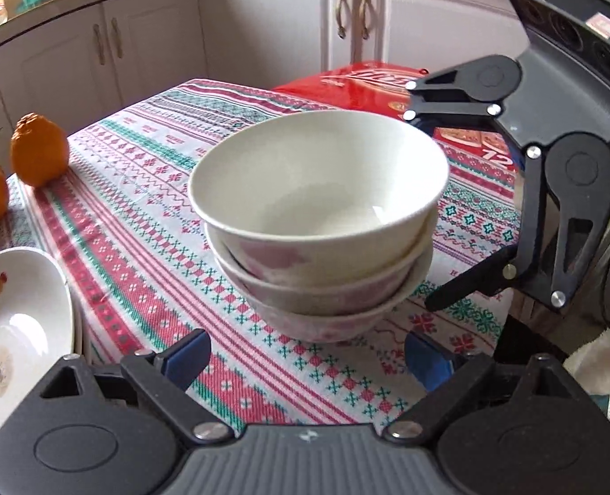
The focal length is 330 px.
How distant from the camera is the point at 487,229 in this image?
24.1 centimetres

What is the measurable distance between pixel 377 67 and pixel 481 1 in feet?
0.990

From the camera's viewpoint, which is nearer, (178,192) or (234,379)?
(234,379)

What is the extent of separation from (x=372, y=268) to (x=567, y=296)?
0.087m

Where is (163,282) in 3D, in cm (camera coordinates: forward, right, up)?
(20.9, -9.5, -2.3)

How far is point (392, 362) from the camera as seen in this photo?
168 mm

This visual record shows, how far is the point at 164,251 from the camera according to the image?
231 mm

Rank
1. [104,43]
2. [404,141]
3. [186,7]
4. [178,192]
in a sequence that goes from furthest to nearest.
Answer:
[186,7]
[104,43]
[178,192]
[404,141]

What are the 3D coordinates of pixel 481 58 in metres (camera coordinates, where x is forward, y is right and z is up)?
(0.167, 0.114, 0.124)

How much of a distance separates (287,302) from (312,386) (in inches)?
2.44

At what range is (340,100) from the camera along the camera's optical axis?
454mm

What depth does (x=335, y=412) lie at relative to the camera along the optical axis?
149mm

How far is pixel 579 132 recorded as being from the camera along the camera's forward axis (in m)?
0.115

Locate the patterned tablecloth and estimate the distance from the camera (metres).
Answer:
[143,206], 0.271 metres

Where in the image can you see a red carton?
(401, 90)

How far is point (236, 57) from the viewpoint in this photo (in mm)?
1010

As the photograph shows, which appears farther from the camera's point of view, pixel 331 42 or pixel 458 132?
pixel 331 42

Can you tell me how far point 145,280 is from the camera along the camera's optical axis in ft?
0.694

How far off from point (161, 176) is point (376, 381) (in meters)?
0.271
